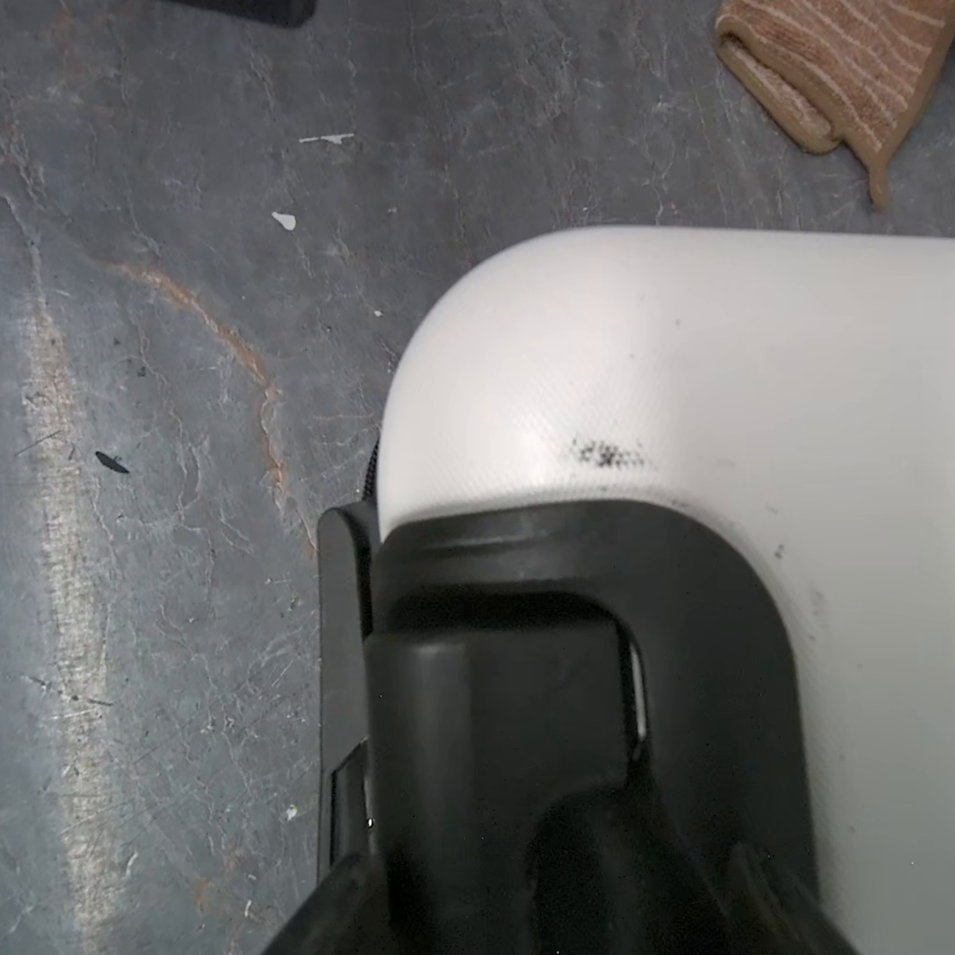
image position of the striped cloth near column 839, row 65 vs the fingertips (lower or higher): Higher.
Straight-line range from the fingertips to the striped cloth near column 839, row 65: 445 millimetres.
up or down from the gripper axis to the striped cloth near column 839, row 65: Up.
